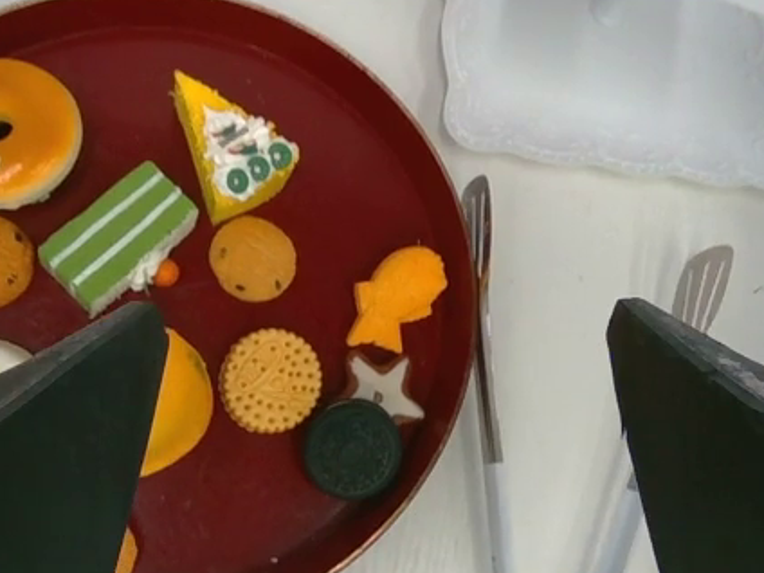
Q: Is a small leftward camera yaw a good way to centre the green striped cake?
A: Yes
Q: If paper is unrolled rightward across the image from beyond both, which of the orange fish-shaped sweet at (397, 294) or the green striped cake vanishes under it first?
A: The green striped cake
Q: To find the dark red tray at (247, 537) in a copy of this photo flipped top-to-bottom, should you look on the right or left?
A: Left
